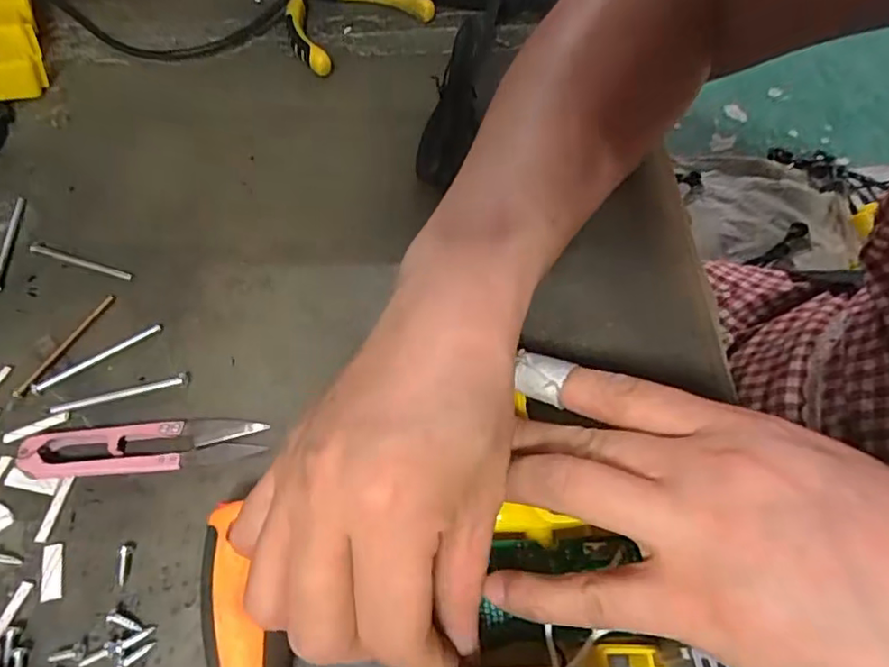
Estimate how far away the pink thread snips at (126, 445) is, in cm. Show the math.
Edges: (17, 452), (269, 429)
Physical size ≈ 10.9 cm
Size in pixels = sqrt((269 - 17)^2 + (452 - 429)^2) = 253 px
Focal length ≈ 580 px
Depth = focal length * physical size / size in pixels = 580 * 10.9 / 253 = 25.0 cm
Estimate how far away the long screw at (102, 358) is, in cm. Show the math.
Edges: (31, 391), (163, 326)
Physical size ≈ 7.1 cm
Size in pixels = sqrt((163 - 31)^2 + (391 - 326)^2) = 147 px
Depth = focal length * physical size / size in pixels = 580 * 7.1 / 147 = 28.0 cm
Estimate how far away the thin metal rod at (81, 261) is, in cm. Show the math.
Edges: (29, 246), (132, 279)
Physical size ≈ 5.8 cm
Size in pixels = sqrt((132 - 29)^2 + (279 - 246)^2) = 108 px
Depth = focal length * physical size / size in pixels = 580 * 5.8 / 108 = 31.1 cm
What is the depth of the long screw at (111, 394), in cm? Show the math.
Edges: (49, 412), (190, 377)
Physical size ≈ 6.6 cm
Size in pixels = sqrt((190 - 49)^2 + (412 - 377)^2) = 145 px
Depth = focal length * physical size / size in pixels = 580 * 6.6 / 145 = 26.4 cm
